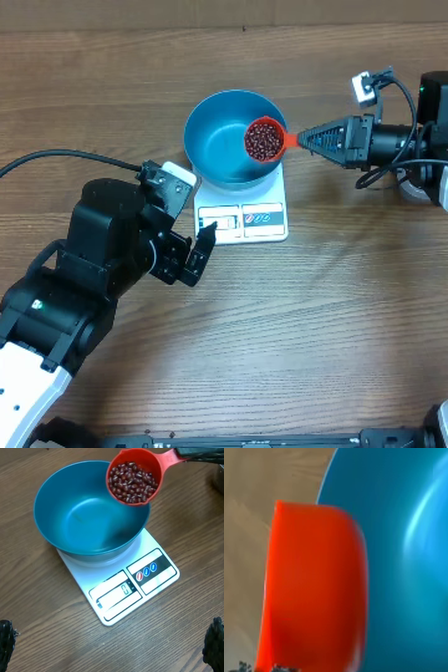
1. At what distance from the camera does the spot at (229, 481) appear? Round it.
94 cm
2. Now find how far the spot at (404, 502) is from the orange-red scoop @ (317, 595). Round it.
18 cm
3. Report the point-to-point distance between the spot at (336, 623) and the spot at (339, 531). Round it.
3 cm
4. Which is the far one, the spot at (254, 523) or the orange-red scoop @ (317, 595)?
the spot at (254, 523)
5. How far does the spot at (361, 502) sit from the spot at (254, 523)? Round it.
46 cm
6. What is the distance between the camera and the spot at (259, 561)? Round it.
64 cm
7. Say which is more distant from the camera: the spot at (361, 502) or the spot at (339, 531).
the spot at (361, 502)
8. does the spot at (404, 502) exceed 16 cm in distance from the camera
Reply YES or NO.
YES
